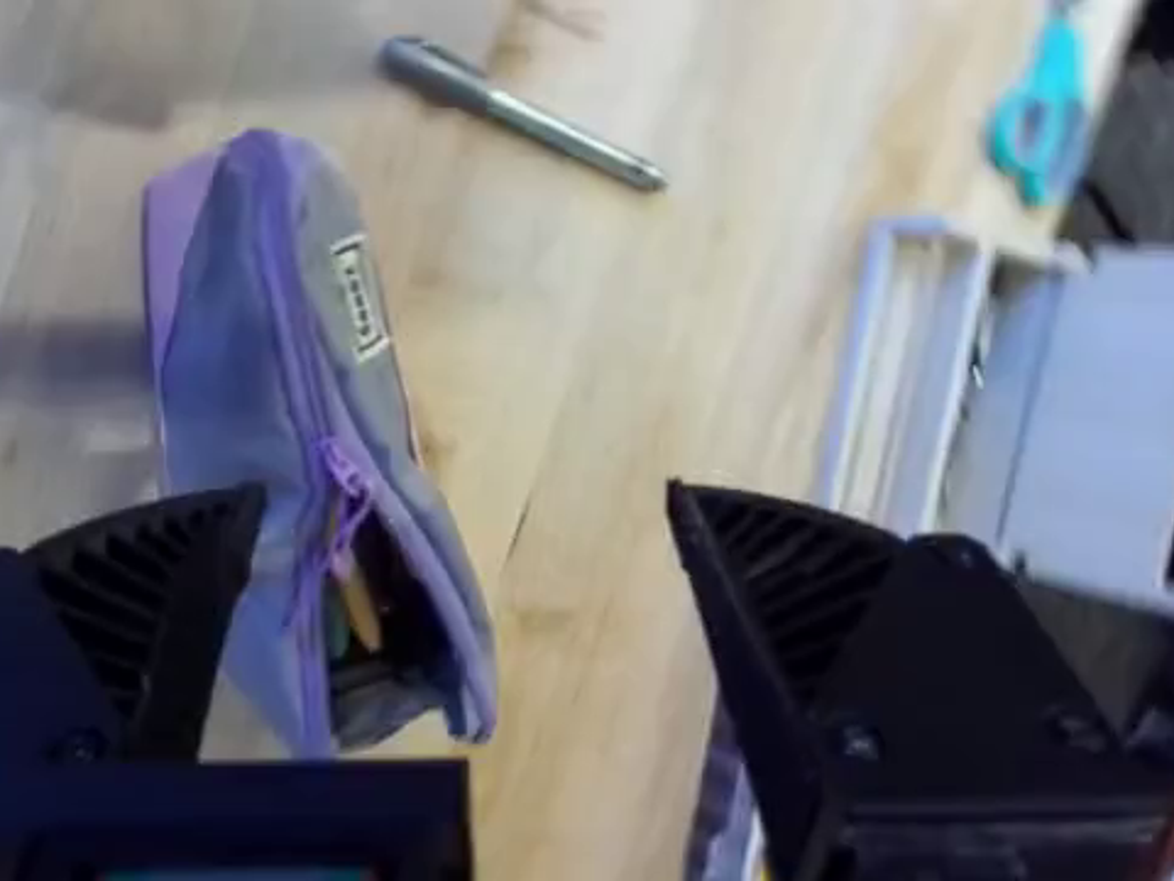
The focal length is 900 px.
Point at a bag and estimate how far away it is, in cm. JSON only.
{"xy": [358, 647], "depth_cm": 33.8}
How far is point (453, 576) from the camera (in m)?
0.287
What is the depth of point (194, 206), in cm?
29.2
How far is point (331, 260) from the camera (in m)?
0.275
